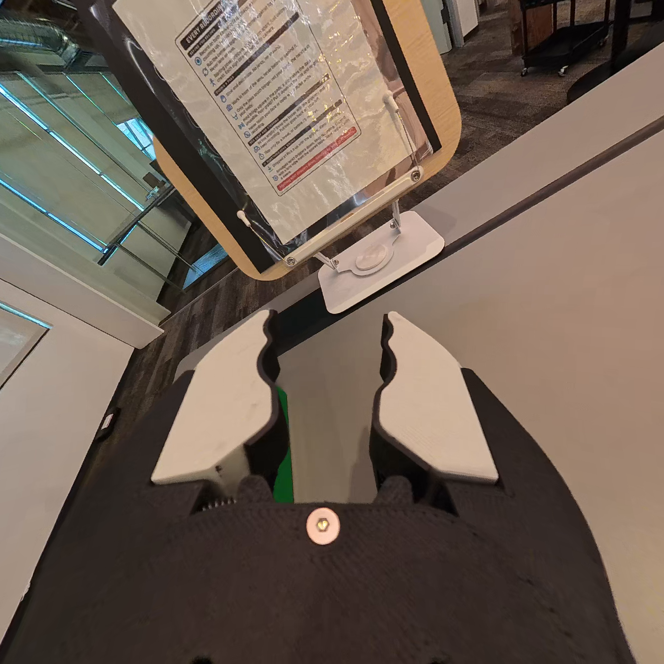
(1) Are the camera and the spot at column 542, row 321 less than 2 ft apart?
[A] No
[B] Yes
Solution: B
(2) Tell me the distance from the camera to the spot at column 351, row 21.
[A] 0.4 ft
[B] 1.0 ft
Solution: B
(3) Distance between the spot at column 9, row 364 and the spot at column 8, row 65 please
[A] 14.1 ft
[B] 23.5 ft
Solution: A
